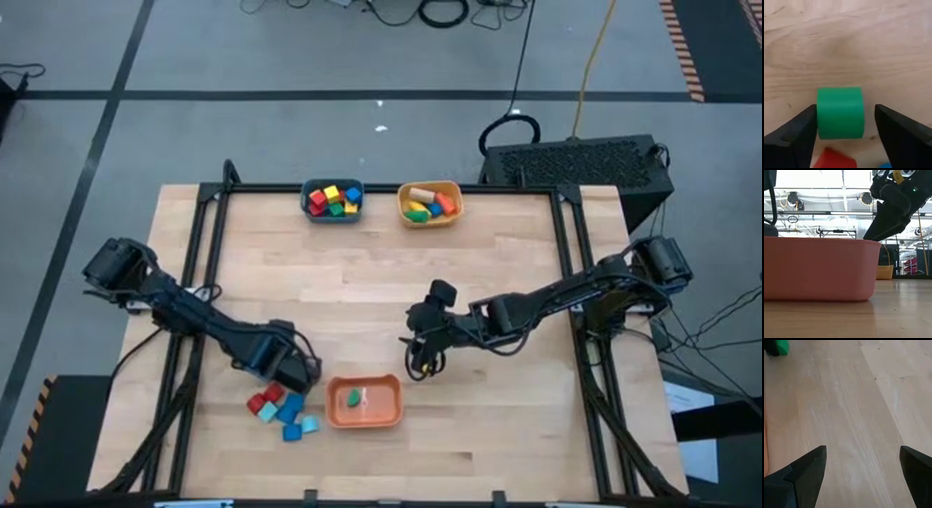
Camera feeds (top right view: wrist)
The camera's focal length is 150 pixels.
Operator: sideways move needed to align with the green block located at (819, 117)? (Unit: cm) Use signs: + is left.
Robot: 1.7
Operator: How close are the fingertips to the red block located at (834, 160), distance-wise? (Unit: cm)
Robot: 4.1
